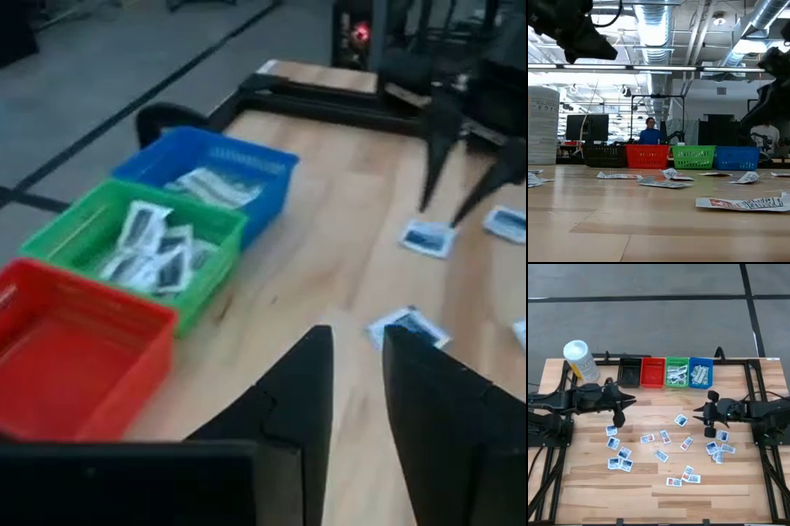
(1) Find the left/right offset of the green bin at pixel [130, 250] relative to the tips of the gripper.
Solution: Just about 176 millimeters left.
(2) By how much should the gripper move forward to bring its tips level with the green bin at pixel [130, 250]?
Solution: Around 299 millimeters forward.
(3) Measure how far the red bin at pixel [38, 345] is from the gripper's fingertips.
Solution: Around 350 millimeters to the red bin at pixel [38, 345].
